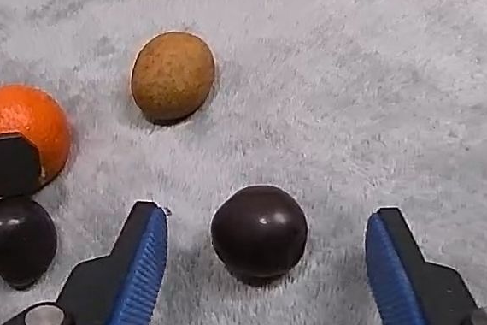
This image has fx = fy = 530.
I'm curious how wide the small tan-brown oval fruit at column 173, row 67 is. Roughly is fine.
Probably around 3 centimeters.
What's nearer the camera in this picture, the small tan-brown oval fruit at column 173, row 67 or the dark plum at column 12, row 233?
The dark plum, I think.
